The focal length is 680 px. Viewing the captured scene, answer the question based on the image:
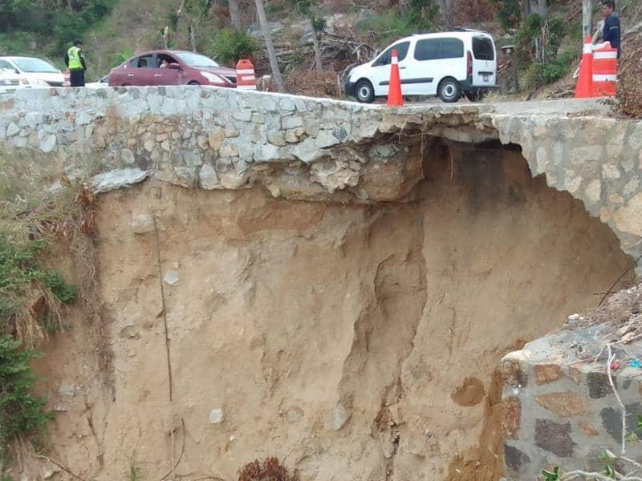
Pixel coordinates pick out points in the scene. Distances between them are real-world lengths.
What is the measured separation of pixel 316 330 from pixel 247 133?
7.95ft

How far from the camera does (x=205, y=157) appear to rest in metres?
7.74

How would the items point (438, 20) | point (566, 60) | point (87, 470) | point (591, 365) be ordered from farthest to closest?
point (438, 20) > point (566, 60) > point (87, 470) > point (591, 365)

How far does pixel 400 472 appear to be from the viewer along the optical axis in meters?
7.57

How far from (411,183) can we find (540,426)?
4278 millimetres

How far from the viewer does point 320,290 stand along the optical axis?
803cm

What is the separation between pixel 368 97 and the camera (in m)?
12.7

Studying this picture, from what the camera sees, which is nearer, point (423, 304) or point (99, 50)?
point (423, 304)

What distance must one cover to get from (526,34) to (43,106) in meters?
8.79

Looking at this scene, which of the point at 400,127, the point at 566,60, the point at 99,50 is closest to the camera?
the point at 400,127

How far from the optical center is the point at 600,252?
21.9ft

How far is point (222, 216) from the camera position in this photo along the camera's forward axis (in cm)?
791

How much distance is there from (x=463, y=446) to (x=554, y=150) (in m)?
3.46

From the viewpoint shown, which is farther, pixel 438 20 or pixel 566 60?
pixel 438 20

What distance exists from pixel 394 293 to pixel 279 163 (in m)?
2.11

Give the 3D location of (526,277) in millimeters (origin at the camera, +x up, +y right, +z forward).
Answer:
(-398, 2189, 7251)

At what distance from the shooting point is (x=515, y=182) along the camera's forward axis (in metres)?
7.33

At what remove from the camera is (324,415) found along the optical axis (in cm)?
777

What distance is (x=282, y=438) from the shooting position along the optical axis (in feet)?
25.7

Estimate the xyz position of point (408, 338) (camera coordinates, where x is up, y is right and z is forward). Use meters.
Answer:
(-1.16, 1.03, 8.05)

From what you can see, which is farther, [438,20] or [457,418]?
[438,20]

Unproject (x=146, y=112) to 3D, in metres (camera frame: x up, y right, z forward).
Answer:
(1.51, -2.06, 8.05)

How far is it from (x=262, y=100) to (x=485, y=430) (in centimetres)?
422
